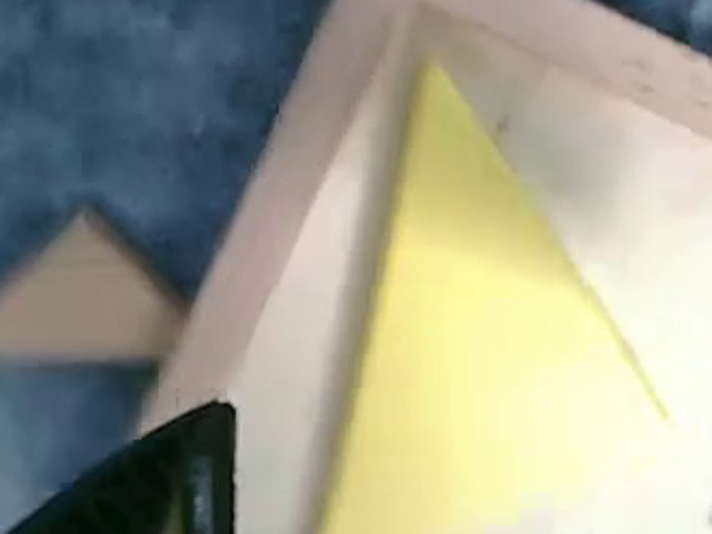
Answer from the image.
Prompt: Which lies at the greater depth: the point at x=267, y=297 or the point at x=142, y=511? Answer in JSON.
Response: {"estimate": "point at x=267, y=297"}

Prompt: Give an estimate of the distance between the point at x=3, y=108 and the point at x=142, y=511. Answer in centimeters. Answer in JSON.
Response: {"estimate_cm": 7.7}

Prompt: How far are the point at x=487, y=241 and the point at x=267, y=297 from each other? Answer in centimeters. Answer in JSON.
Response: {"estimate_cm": 3.4}

